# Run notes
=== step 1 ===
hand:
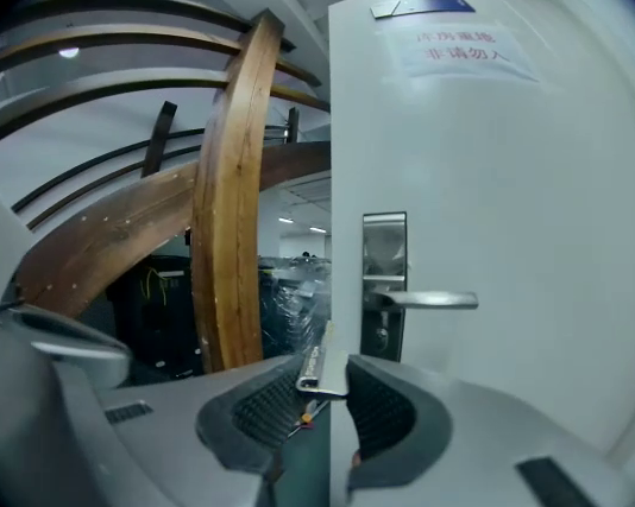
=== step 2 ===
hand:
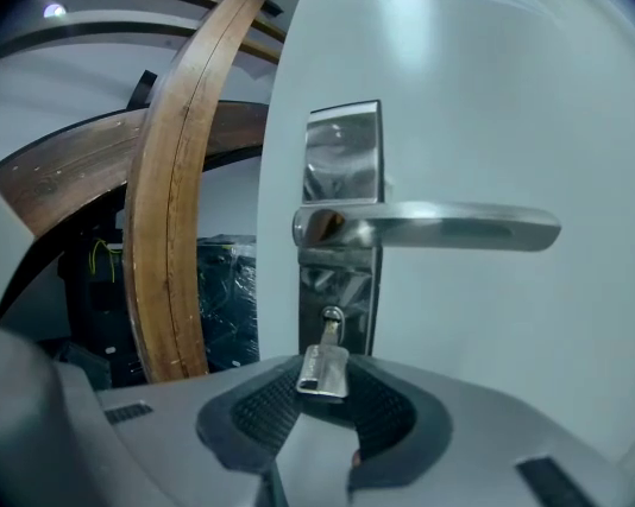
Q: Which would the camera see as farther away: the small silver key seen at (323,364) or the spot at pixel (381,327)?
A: the spot at pixel (381,327)
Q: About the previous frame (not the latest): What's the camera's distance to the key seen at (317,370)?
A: approx. 0.09m
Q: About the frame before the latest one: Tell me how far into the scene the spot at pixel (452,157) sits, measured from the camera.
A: approx. 0.21m
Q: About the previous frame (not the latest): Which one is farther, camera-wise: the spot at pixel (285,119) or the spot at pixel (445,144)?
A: the spot at pixel (285,119)
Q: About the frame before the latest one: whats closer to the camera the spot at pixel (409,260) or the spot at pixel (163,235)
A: the spot at pixel (409,260)
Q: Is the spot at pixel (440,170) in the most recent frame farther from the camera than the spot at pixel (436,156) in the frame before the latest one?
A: no
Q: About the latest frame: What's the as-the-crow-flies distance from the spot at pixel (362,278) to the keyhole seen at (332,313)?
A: approx. 0.04m
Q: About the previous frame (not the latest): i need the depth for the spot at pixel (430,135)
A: approx. 0.23m
